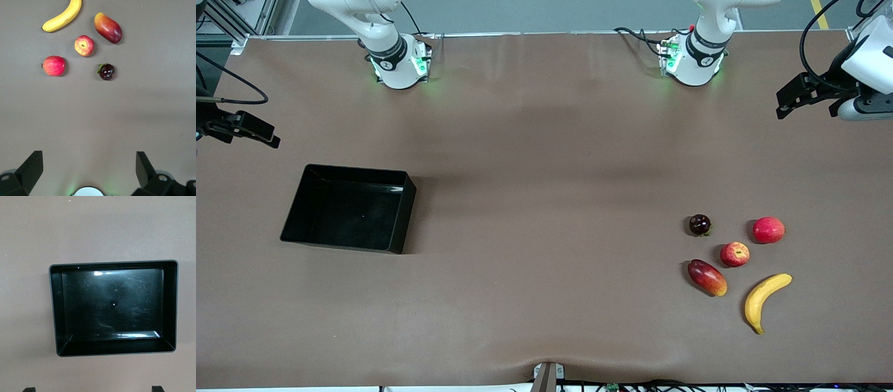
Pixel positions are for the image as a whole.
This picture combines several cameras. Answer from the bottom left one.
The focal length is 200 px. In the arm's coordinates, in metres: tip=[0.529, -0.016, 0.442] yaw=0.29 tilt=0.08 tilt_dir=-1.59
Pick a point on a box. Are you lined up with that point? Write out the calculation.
Box: at (56, 308)
Spot straight below the gripper: (105, 310)
Error right in the image ≈ -0.129 m
Error up in the image ≈ 0.021 m
Image right, in the arm's axes = (cos(yaw), sin(yaw)) = (cos(0.29), sin(0.29)) = (0.958, 0.286)
Image up, in the arm's axes = (-sin(yaw), cos(yaw)) = (-0.286, 0.958)
Move = error right · image right + error up · image up = -0.129 · (0.958, 0.286) + 0.021 · (-0.286, 0.958) = (-0.130, -0.017) m
Goal = tip + move = (0.529, -0.016) + (-0.130, -0.017) = (0.399, -0.033) m
Distance to move = √((-0.130)² + (-0.017)²) = 0.131 m
Lined up (within 0.02 m)? 0.131 ≥ 0.02, so no
